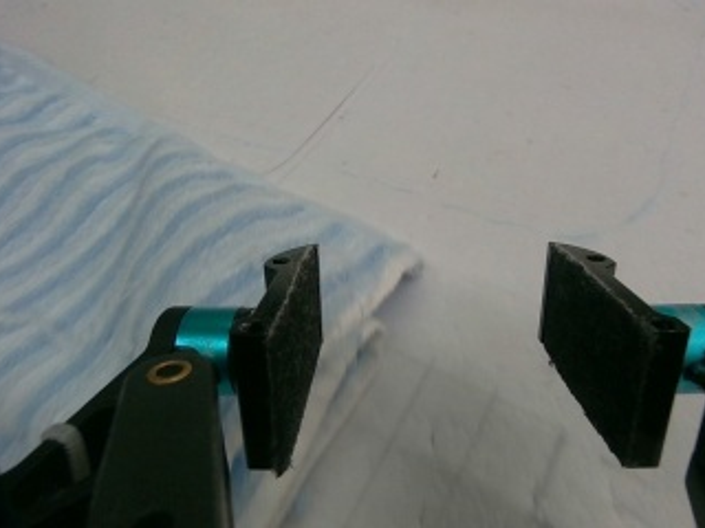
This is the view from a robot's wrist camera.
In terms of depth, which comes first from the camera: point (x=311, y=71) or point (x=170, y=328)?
Comparing point (x=311, y=71) and point (x=170, y=328), the smaller distance from the camera belongs to point (x=170, y=328).
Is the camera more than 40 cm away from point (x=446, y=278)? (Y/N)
N.
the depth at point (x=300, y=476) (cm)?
The range from the camera to point (x=300, y=476) is 12.8 cm.
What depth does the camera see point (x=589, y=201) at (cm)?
The range from the camera to point (x=589, y=201) is 16.3 cm.
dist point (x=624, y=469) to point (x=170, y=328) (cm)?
A string stretched from point (x=624, y=469) to point (x=170, y=328) would measure 11.0 cm.
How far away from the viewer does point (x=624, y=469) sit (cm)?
From the viewpoint of this photo, point (x=624, y=469) is 11.4 cm away.
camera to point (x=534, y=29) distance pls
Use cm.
Point (x=534, y=29) appears at a camera distance of 22.7 cm.
